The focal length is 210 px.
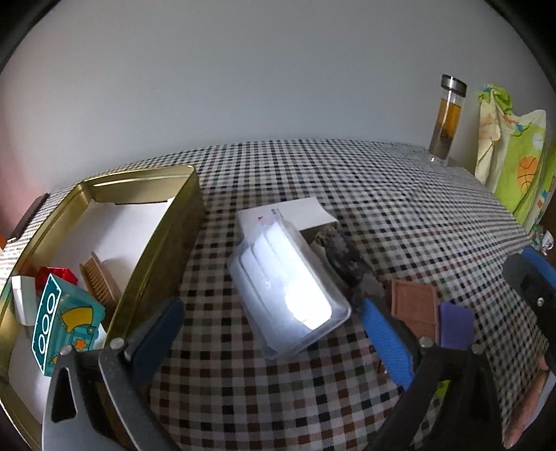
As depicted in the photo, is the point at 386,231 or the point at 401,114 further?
the point at 401,114

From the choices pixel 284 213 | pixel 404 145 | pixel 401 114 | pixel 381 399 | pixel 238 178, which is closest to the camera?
pixel 381 399

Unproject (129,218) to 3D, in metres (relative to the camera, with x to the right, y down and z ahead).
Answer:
(-0.162, -0.021, 0.202)

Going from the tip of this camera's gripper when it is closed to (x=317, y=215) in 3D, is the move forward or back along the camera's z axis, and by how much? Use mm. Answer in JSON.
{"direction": "forward", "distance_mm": 38}

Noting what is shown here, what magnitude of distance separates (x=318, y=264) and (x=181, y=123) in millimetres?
361

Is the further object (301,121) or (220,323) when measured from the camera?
(301,121)

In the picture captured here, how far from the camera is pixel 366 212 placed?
21.4 cm

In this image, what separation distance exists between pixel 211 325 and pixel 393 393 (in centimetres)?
12.9

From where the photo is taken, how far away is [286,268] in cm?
11.1

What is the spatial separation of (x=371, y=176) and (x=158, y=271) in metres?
0.29

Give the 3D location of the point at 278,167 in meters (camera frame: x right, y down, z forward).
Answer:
(0.009, -0.096, 0.284)

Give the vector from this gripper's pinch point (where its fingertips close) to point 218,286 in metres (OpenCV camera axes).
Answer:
(-0.040, 0.003, 0.021)

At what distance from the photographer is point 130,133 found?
12.03 inches

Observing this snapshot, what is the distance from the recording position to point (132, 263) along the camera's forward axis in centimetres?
15.9

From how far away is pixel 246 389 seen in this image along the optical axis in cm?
10.0

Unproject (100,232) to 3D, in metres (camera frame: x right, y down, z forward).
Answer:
(-0.196, -0.005, 0.185)

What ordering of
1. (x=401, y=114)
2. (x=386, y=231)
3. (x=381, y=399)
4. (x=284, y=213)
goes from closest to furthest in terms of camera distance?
(x=381, y=399) → (x=284, y=213) → (x=386, y=231) → (x=401, y=114)

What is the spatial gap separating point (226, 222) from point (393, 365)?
179mm

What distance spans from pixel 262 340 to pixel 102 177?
0.848 feet

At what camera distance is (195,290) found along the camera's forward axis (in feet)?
0.49

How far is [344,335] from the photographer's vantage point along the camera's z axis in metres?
0.12

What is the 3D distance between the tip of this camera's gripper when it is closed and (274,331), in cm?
2.8

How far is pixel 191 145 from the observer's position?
35.7 centimetres

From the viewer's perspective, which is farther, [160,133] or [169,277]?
[160,133]

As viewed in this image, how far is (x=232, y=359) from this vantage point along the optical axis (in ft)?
0.37

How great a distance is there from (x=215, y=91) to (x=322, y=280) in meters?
0.35

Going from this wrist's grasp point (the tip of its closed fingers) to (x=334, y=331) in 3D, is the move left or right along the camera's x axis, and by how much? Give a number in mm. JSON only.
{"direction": "right", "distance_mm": 42}
